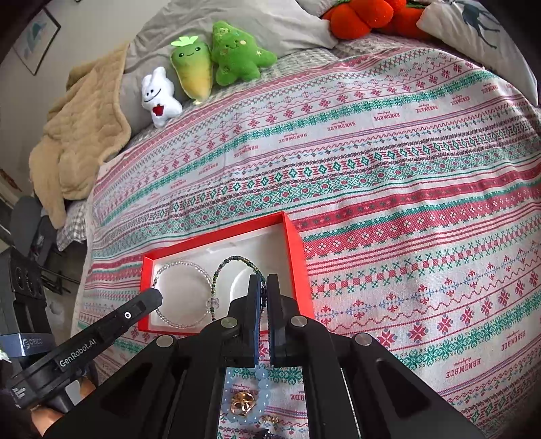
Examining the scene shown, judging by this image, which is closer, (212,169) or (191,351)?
(191,351)

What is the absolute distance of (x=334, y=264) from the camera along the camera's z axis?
0.189 meters

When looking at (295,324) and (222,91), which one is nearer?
(295,324)

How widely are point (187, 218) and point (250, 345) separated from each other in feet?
0.810

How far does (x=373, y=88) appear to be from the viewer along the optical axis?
236 mm

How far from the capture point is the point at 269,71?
0.432 meters

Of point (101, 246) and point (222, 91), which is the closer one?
point (101, 246)

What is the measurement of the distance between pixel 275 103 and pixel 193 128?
172 millimetres

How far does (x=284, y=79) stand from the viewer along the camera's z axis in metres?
0.311

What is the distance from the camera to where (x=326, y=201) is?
21.1 centimetres

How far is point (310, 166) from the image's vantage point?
0.805ft

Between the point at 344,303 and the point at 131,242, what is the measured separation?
35.9cm

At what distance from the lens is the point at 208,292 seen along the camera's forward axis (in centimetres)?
19.0

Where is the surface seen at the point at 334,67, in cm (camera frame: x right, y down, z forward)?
(12.4, -28.6, 27.1)

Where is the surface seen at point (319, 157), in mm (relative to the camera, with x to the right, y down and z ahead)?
(70, -91, 249)

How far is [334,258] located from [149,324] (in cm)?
21.4

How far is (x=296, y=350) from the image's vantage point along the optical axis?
67 millimetres

